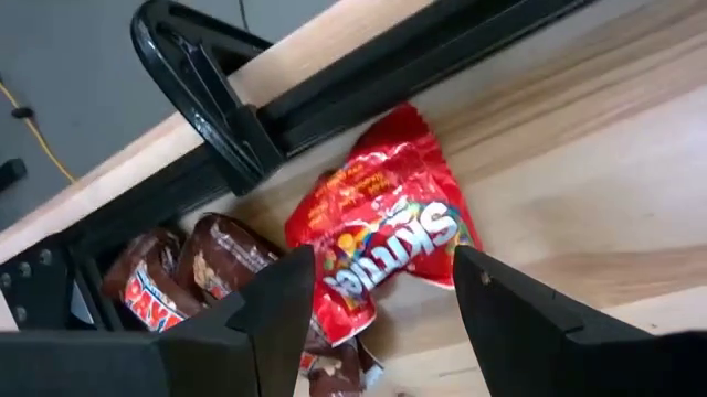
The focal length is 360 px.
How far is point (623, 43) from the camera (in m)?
0.11
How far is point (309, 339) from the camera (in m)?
0.14
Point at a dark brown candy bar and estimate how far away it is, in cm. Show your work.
Location: (227, 253)
Endpoints: (205, 289), (246, 227)
Apparent size = sqrt((246 - 205)^2 + (289 - 227)^2) = 74 px
True size: about 3.1 cm
Distance = focal length * true size / apparent size = 360 * 3.1 / 74 = 15.1 cm
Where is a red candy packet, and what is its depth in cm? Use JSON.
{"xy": [381, 218], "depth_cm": 11.9}
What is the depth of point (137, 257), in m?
0.16
